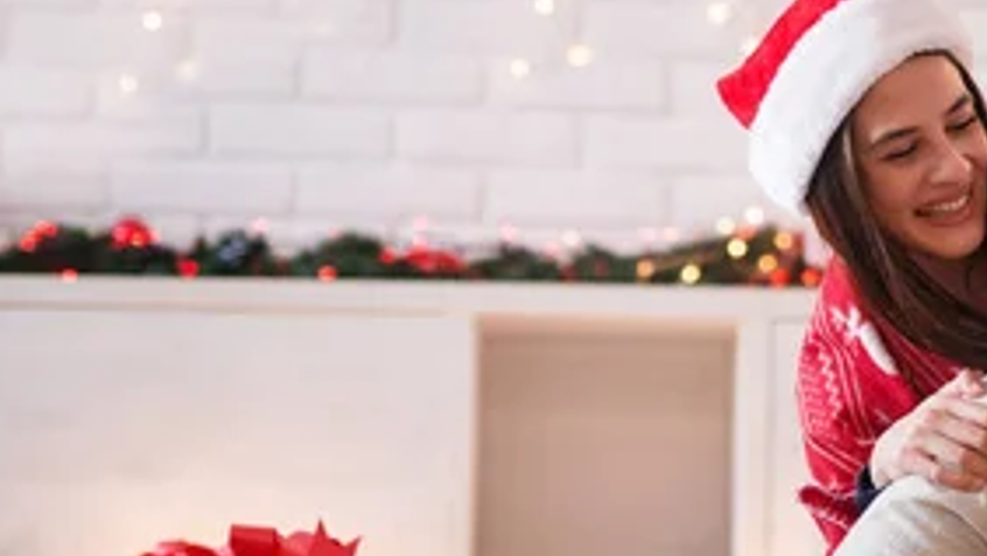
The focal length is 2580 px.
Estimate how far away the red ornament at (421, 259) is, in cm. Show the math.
Endpoints: (386, 260), (465, 263)
Real size ≈ 13.7 cm
Apparent size = √((465 − 386)² + (263 − 260)²) = 79 px
Distance from the camera = focal length × real size ÷ apparent size = 2580 × 13.7 ÷ 79 = 447.4 cm
